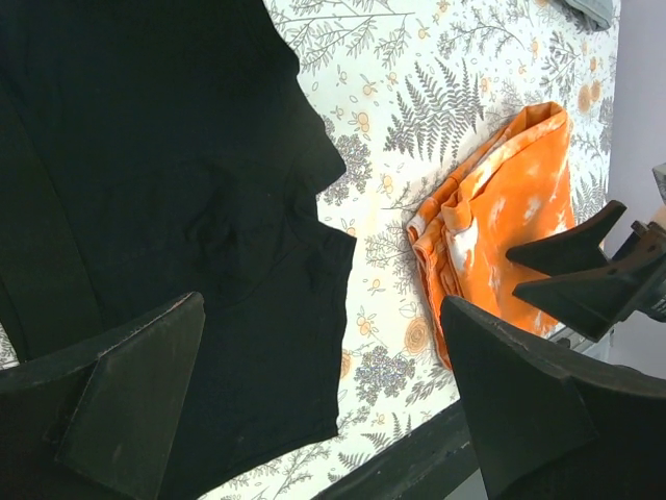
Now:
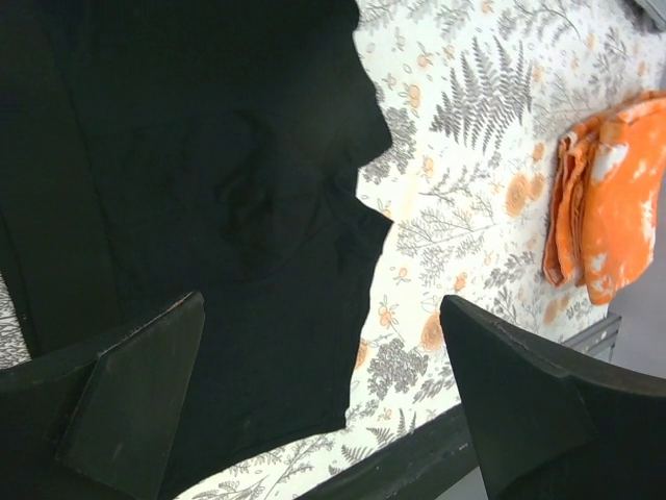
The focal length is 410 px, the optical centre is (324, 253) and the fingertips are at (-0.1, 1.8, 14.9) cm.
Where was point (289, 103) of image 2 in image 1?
[243, 147]
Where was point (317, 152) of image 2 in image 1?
[276, 186]
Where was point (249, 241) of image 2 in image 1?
[218, 271]
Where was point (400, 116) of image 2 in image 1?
[352, 141]
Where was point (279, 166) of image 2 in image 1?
[239, 203]
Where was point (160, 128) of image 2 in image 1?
[128, 184]
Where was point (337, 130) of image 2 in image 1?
[291, 164]
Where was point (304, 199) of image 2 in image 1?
[267, 228]
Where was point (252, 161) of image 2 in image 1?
[214, 202]
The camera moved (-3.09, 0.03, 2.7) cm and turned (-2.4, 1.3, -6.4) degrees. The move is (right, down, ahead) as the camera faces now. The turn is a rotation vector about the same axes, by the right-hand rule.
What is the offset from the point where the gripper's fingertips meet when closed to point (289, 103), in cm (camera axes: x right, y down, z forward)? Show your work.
In image 1: (243, 147)
Lens distortion: small
Without the rotation = (243, 147) rotated by (2.4, -1.3, 6.4) degrees = (246, 119)
Disparity in x = 246 - 289 = -43 px
Pixels from centre = 246 - 324 = -78 px
Depth = (focal length · move right - pixels from centre · move ahead) / disparity = (410 · (-3.09) - (-78) · 2.7) / (-43) = (-1266.9 - (-210.6)) / (-43) = -1056.3 / (-43) = 24.6 cm
Right of the camera = (x - centre x) · depth / focal length = (289 - 324) · 24.6 / 410 = -2.1 cm
Down from the camera = (y - centre y) · depth / focal length = (103 - 253) · 24.6 / 410 = -9.0 cm
Offset = (right, down, depth) - fingertips = (-2.1, -9.0, 24.6) - (-0.1, 1.8, 14.9) = (-2.0, -10.8, 9.7) cm
Between the fingers? no
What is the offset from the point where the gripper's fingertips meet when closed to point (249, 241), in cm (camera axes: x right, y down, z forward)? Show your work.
In image 1: (218, 271)
Lens distortion: small
Without the rotation = (218, 271) rotated by (2.4, -1.3, 6.4) degrees = (208, 241)
Disparity in x = 208 - 249 = -41 px
Pixels from centre = 208 - 324 = -116 px
Depth = (focal length · move right - pixels from centre · move ahead) / disparity = (410 · (-3.09) - (-116) · 2.7) / (-41) = (-1266.9 - (-313.2)) / (-41) = -953.7 / (-41) = 23.3 cm
Right of the camera = (x - centre x) · depth / focal length = (249 - 324) · 23.3 / 410 = -4.3 cm
Down from the camera = (y - centre y) · depth / focal length = (241 - 253) · 23.3 / 410 = -0.7 cm
Offset = (right, down, depth) - fingertips = (-4.3, -0.7, 23.3) - (-0.1, 1.8, 14.9) = (-4.2, -2.5, 8.4) cm
Between the fingers? no
